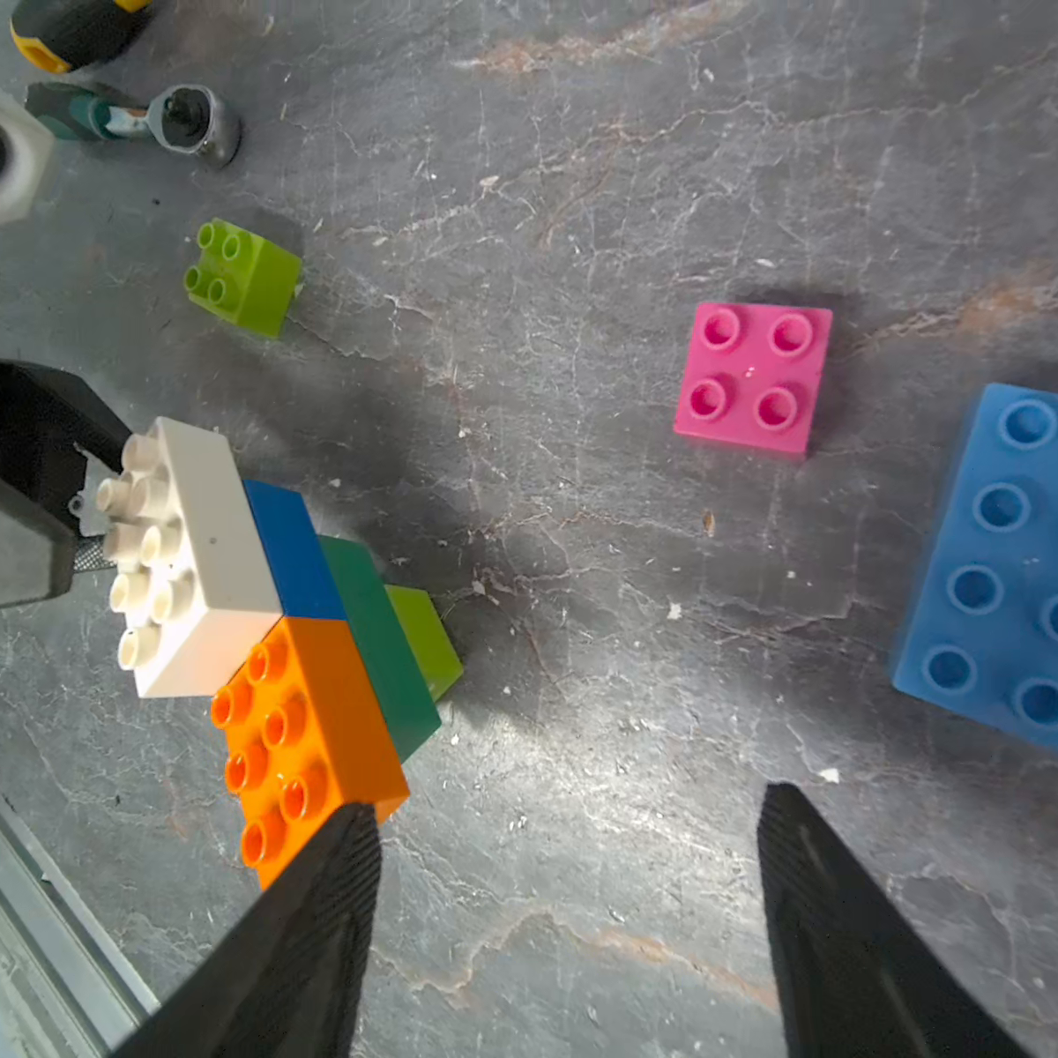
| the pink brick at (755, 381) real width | 3.2 cm. |
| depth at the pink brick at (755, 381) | 14.3 cm. |
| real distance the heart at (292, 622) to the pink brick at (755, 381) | 12.3 cm. |
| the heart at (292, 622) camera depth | 14.2 cm. |
